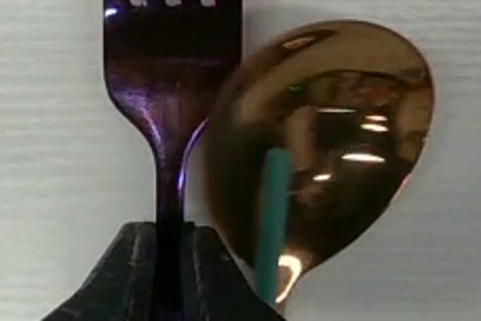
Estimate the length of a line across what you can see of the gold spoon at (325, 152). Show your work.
Real span ≈ 3.6 cm
Endpoints: (244, 61), (380, 214)
Span in pixels = √((380 - 244)² + (214 - 61)²) = 205 px
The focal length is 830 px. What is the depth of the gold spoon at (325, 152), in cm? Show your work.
Distance = focal length · real span / span in pixels = 830 · 3.6 / 205 = 14.6 cm
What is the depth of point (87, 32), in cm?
15.3
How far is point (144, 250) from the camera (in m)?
0.130
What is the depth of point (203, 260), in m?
0.122
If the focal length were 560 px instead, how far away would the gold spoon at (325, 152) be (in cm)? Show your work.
Distance = focal length · real span / span in pixels = 560 · 3.6 / 205 = 9.8 cm
